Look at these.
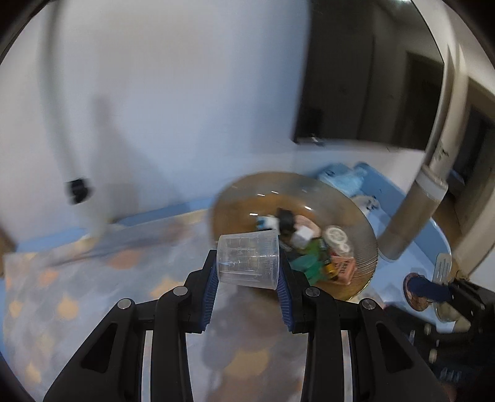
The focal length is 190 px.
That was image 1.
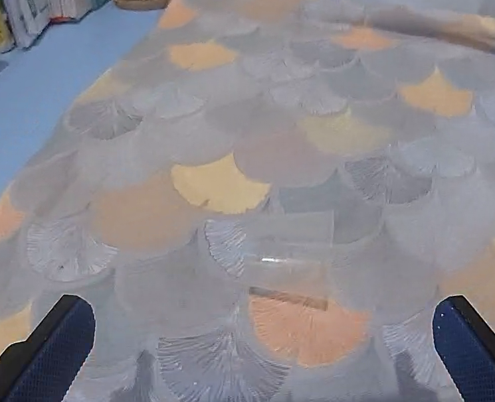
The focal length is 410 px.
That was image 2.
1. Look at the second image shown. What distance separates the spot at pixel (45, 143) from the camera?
24.5 cm
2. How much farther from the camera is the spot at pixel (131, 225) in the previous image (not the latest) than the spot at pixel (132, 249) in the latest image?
13.4 cm
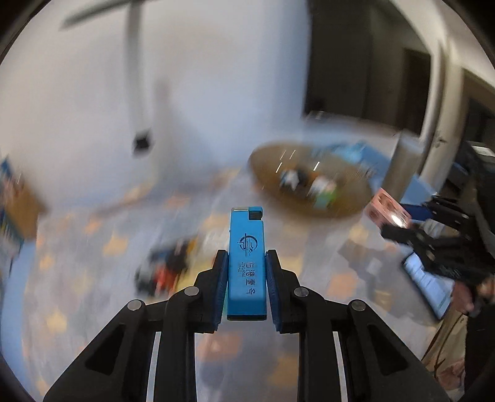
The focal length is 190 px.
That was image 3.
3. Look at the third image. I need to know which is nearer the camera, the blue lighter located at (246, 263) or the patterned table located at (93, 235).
The blue lighter
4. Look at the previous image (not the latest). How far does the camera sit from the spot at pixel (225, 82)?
28.9 cm
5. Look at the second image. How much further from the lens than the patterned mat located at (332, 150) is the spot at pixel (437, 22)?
6.8 cm
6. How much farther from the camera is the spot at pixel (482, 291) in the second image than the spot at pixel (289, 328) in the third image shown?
11.4 cm
